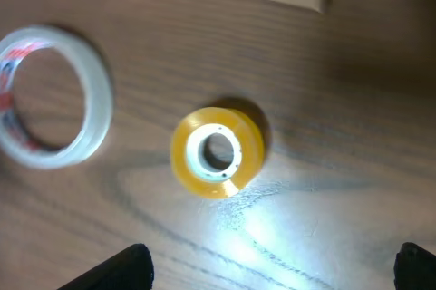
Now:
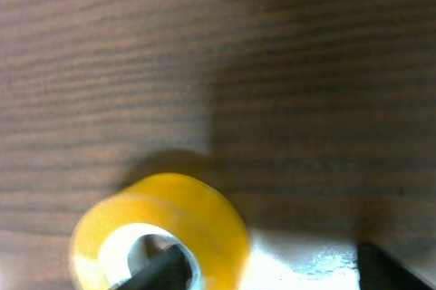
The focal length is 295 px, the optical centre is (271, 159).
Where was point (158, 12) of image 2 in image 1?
[267, 28]
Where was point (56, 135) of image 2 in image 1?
[184, 68]
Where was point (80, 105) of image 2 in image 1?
[205, 57]
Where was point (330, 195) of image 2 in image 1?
[318, 145]
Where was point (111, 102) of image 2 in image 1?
[223, 62]
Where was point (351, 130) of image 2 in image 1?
[339, 115]
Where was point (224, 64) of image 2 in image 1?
[290, 64]
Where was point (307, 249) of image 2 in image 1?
[297, 171]
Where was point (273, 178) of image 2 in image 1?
[293, 128]
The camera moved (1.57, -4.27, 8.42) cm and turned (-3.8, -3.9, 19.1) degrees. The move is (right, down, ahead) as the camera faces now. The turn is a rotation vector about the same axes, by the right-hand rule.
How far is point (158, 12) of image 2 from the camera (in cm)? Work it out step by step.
Match in image 1: (267, 28)
Lens distortion: small
Corrected for the turn = (267, 28) rotated by (3.8, 3.9, -19.1) degrees = (240, 10)
Parallax in x = 240 − 158 = 82 px
Pixels from centre = 240 − 271 = -31 px
Depth = (focal length × move right − pixels from centre × move ahead) ÷ parallax = (295 × 1.57 − (-31) × 8.42) ÷ 82 = (463.15 − (-261.02)) ÷ 82 = 724.17 ÷ 82 = 8.8 cm
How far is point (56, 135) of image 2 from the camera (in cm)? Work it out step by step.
Match in image 1: (184, 68)
Lens distortion: small
Corrected for the turn = (184, 68) rotated by (3.8, 3.9, -19.1) degrees = (176, 79)
Parallax in x = 176 − 56 = 120 px
Pixels from centre = 176 − 271 = -95 px
Depth = (focal length × move right − pixels from centre × move ahead) ÷ parallax = (295 × 1.57 − (-95) × 8.42) ÷ 120 = (463.15 − (-799.9)) ÷ 120 = 1263.05 ÷ 120 = 10.5 cm
